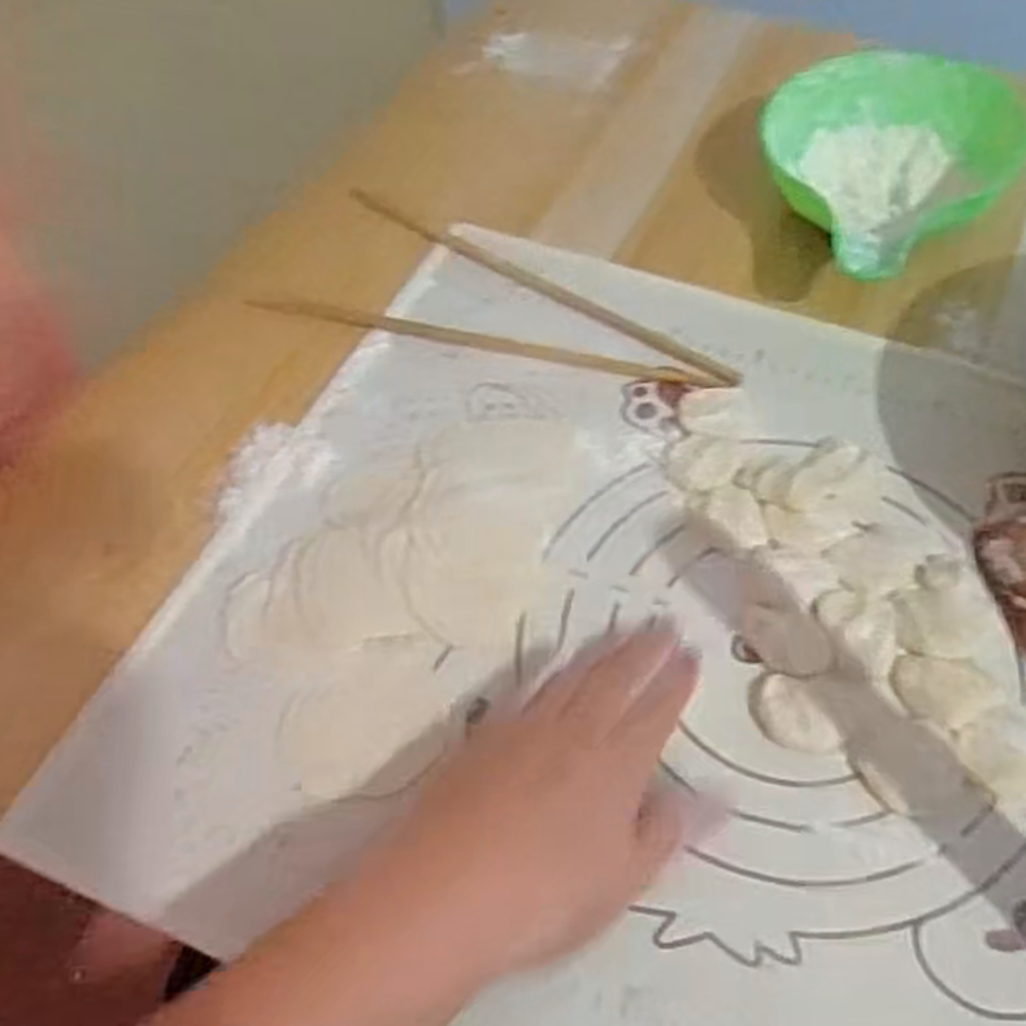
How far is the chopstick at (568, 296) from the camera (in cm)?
59.5
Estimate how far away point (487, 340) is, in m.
0.568
